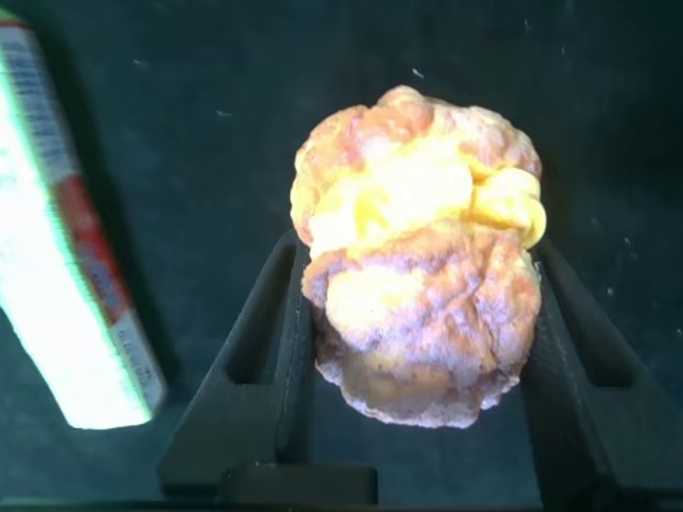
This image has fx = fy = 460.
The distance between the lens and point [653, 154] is 0.119 m.
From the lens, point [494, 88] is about 0.117 m away.
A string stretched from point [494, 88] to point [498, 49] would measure 0.009 m.
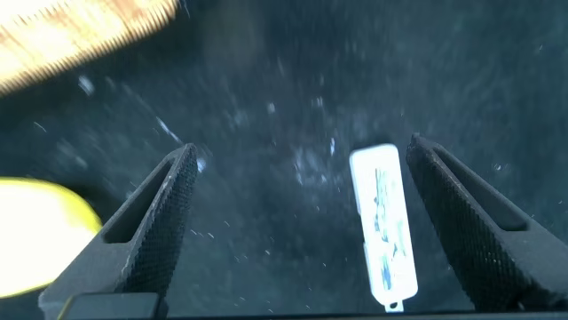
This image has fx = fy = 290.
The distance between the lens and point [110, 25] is 0.167 m.
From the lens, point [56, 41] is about 0.156 m away.
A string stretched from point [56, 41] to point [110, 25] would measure 0.029 m.
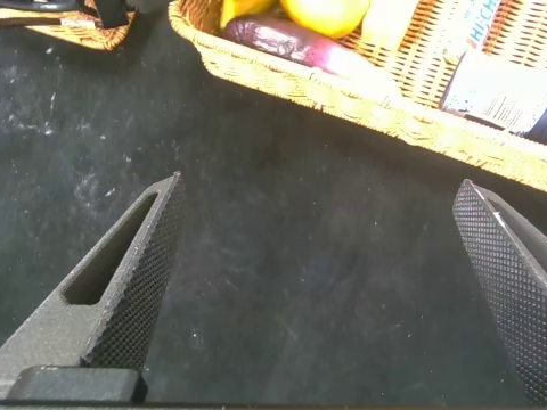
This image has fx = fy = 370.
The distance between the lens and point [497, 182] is 0.285 m.
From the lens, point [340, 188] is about 0.313 m away.
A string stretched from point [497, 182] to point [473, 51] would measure 0.103 m.
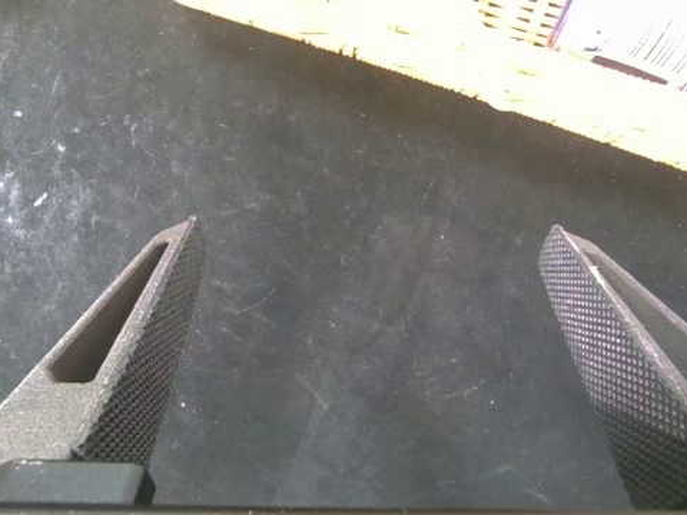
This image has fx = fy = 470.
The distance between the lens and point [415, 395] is 0.254 m.
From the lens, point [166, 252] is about 0.122 m away.
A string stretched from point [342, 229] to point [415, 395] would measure 0.100 m.
